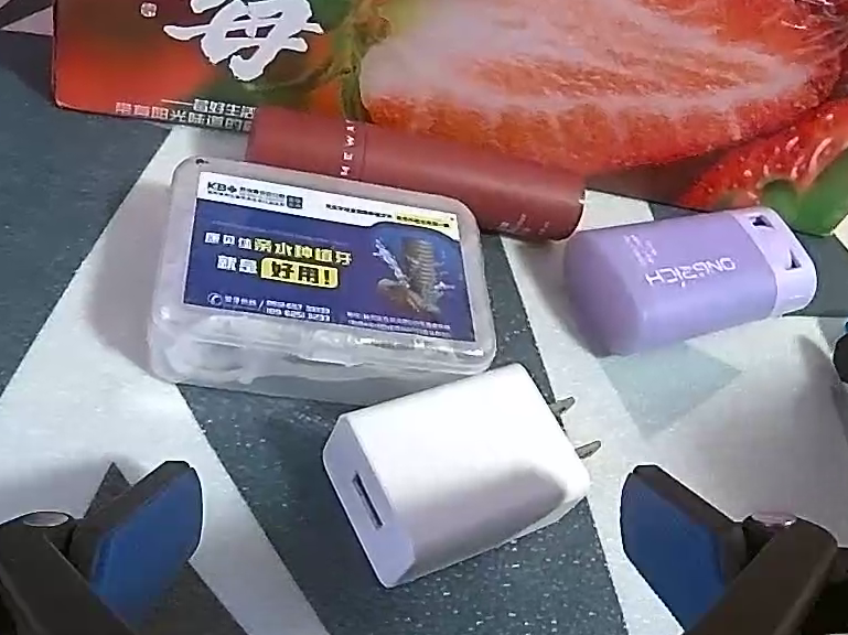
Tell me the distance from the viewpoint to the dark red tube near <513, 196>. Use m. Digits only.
0.242
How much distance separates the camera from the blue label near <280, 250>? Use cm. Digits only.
18.6
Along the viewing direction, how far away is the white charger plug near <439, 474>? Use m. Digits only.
0.166
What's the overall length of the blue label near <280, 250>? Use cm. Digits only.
6.5
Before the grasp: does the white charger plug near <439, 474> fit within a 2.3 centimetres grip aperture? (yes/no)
No.
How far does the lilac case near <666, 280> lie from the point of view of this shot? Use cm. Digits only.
23.0
